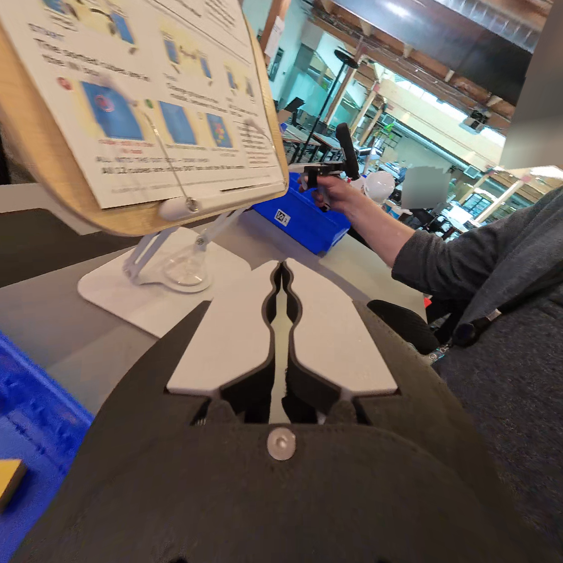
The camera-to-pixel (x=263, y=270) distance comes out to 0.113 m.
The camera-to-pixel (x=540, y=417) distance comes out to 0.211 m.
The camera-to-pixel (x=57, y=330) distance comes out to 0.245 m.
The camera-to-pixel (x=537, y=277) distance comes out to 0.271 m.
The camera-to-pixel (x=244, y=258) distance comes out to 0.479 m.
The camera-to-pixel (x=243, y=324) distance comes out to 0.083 m.
